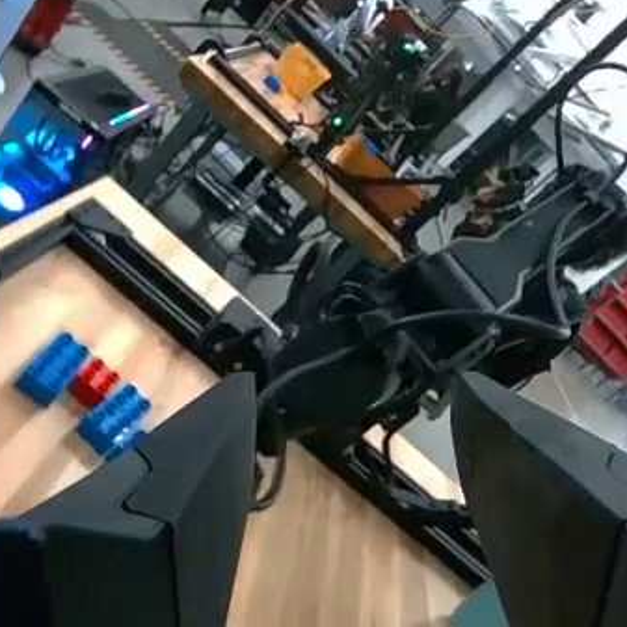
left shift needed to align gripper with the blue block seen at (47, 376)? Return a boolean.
true
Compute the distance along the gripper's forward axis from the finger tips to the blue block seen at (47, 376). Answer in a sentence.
Projected onto the approach axis, the distance from the fingertips to the blue block seen at (47, 376) comes to 0.317 metres.
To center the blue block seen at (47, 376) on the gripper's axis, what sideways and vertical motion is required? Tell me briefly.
Move the gripper 0.210 metres left and 0.160 metres down.
